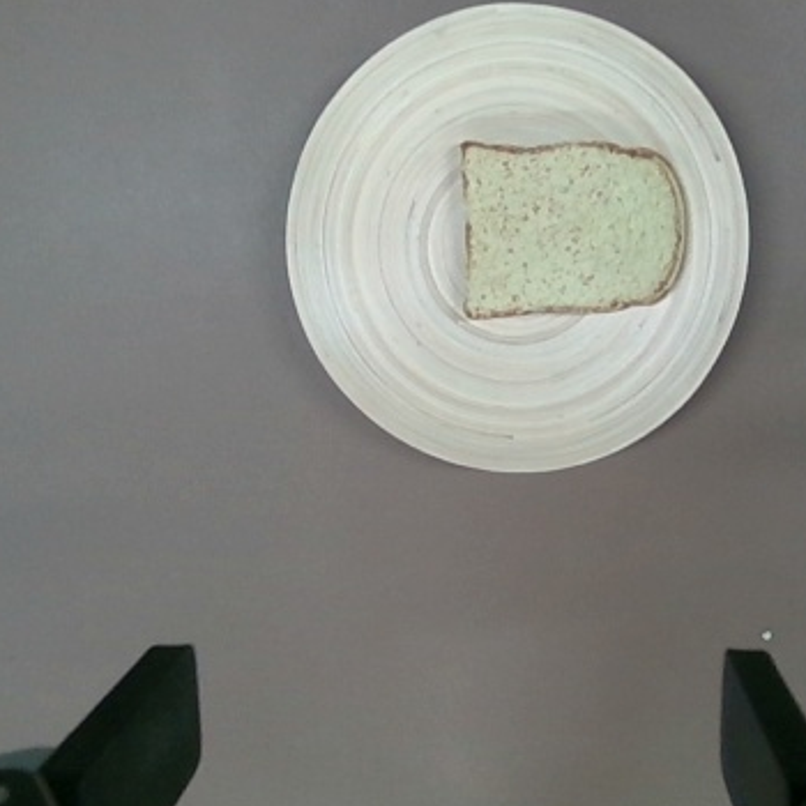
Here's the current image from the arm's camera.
<question>Is the bread seen at x=579, y=229 left or right of the robot hand? Format: JSON</question>
<answer>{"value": "right"}</answer>
<question>Tell me whether the jaws would still fall short of the bread seen at x=579, y=229 once pushed 600 millimeters along their axis. Format: JSON</question>
<answer>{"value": false}</answer>
